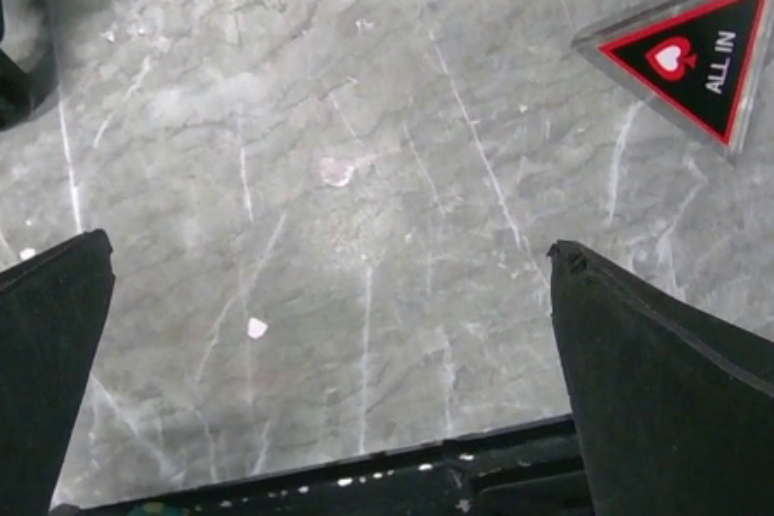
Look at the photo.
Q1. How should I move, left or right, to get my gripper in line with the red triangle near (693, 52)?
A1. right

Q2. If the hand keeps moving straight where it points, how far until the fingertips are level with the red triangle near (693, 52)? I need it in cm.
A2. 10.7 cm

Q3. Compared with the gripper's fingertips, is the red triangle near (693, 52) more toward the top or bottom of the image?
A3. top

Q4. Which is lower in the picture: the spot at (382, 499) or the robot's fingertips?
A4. the spot at (382, 499)

